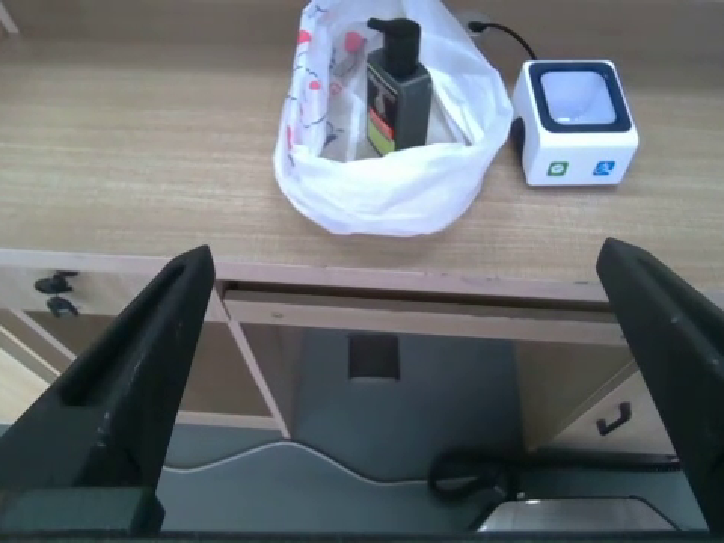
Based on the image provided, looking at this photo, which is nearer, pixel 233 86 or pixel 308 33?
pixel 308 33

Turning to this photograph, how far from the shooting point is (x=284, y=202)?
463 millimetres

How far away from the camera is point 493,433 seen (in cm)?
104.7

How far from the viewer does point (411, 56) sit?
15.93 inches

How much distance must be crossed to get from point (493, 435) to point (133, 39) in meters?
0.953

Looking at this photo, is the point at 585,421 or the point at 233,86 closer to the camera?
the point at 233,86

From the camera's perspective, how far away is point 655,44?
0.633 m

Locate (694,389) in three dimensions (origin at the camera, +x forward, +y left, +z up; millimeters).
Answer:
(93, -63, -22)

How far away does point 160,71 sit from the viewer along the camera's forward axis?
0.569 meters

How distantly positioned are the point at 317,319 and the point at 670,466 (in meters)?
0.917

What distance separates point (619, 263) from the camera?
0.122 meters

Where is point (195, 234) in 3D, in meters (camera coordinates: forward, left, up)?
(0.440, 0.148, 0.032)

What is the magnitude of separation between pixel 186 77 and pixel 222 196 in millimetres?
194

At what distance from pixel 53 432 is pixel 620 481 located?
3.809 ft

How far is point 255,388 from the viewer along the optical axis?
965 millimetres

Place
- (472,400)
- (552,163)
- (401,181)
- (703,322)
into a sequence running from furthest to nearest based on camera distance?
(472,400)
(552,163)
(401,181)
(703,322)

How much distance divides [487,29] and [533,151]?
271 mm

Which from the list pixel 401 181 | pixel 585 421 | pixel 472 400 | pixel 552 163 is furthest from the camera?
pixel 472 400

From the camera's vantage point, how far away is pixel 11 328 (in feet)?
2.092

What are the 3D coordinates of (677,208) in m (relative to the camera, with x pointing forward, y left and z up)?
(0.476, -0.304, 0.060)

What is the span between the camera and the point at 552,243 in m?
0.447

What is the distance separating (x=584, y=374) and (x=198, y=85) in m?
0.670

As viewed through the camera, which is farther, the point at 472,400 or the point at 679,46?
the point at 472,400
